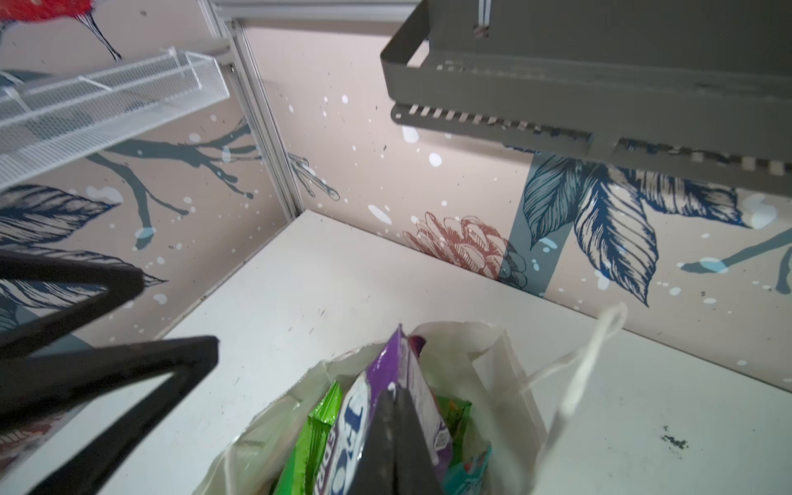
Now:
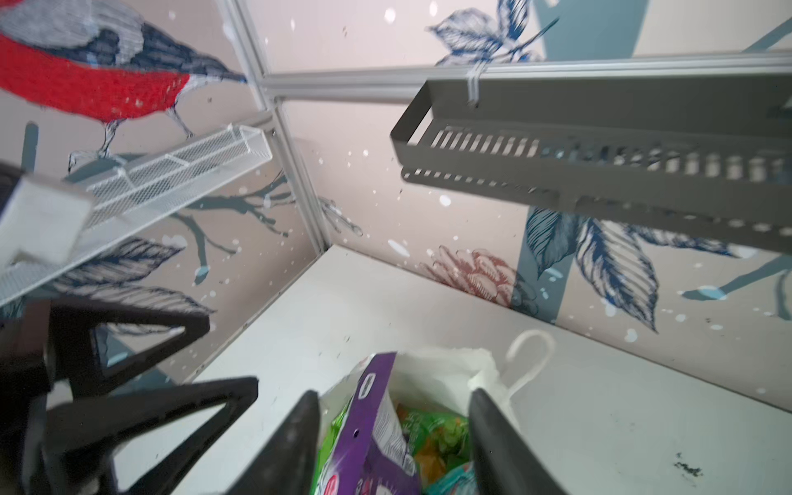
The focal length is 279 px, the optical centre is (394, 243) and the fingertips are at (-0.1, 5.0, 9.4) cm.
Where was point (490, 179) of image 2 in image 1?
[504, 118]
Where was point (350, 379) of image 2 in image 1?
[329, 363]
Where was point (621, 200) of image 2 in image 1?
[670, 143]
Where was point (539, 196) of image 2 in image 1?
[565, 141]
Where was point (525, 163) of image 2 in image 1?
[557, 91]
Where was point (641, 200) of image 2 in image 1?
[693, 143]
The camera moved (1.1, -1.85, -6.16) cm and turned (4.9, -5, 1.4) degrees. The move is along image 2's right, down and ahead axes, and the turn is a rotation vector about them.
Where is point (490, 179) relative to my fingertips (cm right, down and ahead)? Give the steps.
Same point in image 1: (504, 118)
Lens distortion: small
Corrected for the turn = (504, 118) rotated by (-4.9, 5, -1.4) degrees = (526, 139)
Disparity in y = 139 - 179 = -40 px
Pixels from centre = 139 - 243 = -104 px
Depth = (focal length * move down - pixels from centre * move ahead) / disparity = (279 * (-1.85) - (-104) * (-6.16)) / (-40) = (-516.15 - 640.64) / (-40) = -1156.79 / (-40) = 28.9 cm
Right of the camera: about 10.0 cm
Down from the camera: about -6.2 cm
From the fingertips = (right, down, depth) - fingertips = (10.0, -6.2, 28.9) - (-0.1, 5.0, 9.4) = (10.1, -11.2, 19.5) cm
Would closing now pinch that exact spot? no
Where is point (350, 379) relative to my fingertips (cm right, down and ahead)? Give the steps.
Same point in image 1: (329, 363)
Lens distortion: small, but non-square pixels can throw off triangulation
Estimated depth: about 26.3 cm
Right of the camera: about -4.2 cm
Down from the camera: about 12.1 cm
From the fingertips = (right, down, depth) - fingertips = (-4.2, 12.1, 26.3) - (-0.1, 5.0, 9.4) = (-4.1, 7.1, 16.9) cm
Would closing now pinch that exact spot? no
